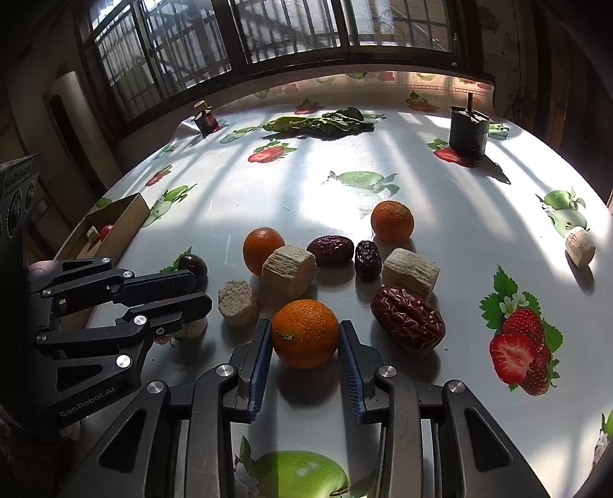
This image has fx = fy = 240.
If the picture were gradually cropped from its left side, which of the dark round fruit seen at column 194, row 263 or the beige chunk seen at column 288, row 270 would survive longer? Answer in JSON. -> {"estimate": "the beige chunk"}
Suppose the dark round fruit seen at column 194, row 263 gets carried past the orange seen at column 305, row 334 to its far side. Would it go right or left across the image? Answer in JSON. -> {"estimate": "right"}
